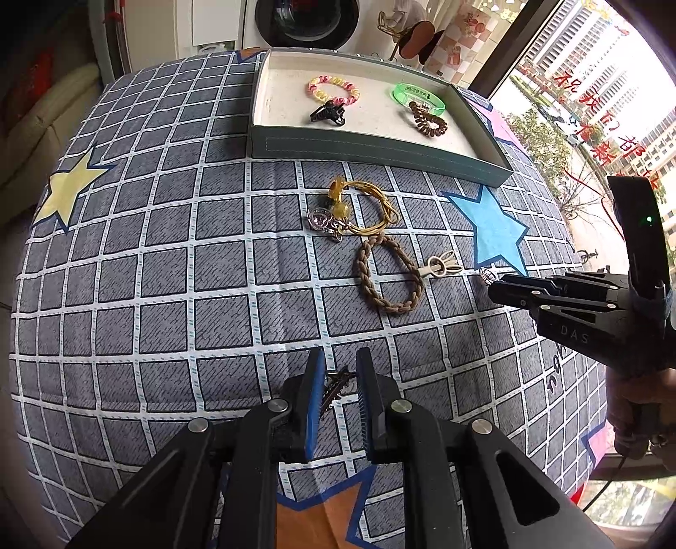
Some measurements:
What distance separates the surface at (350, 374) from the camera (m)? It's roughly 0.158 metres from the lens.
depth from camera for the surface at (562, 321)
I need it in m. Its depth is about 0.112 metres.
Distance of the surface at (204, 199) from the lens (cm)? About 17.5 centimetres from the camera.
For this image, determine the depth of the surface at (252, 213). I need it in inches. Maybe 7.1 inches.
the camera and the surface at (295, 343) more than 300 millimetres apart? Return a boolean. false
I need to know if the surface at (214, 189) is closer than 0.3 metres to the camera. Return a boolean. true
